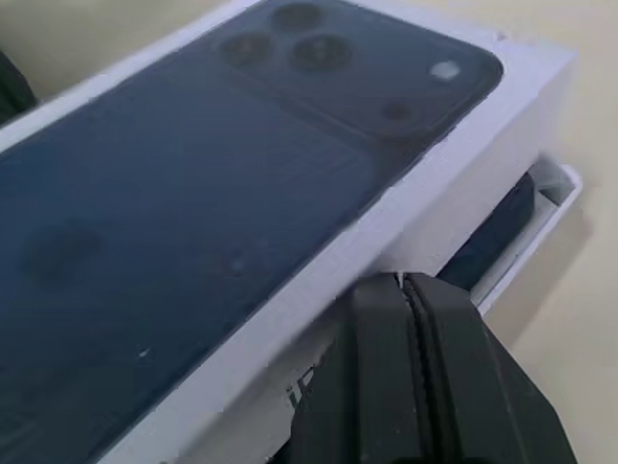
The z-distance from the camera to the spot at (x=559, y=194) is 15.4cm.
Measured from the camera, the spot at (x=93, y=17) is 23.0cm away.
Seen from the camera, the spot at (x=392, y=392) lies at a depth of 6.2cm.
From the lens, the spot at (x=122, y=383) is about 8.4cm away.
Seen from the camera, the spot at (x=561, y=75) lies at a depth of 12.0cm.
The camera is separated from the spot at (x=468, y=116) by 11.3cm.
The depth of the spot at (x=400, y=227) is 9.6cm.
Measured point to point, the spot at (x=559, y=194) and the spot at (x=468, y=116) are 5.8cm apart.
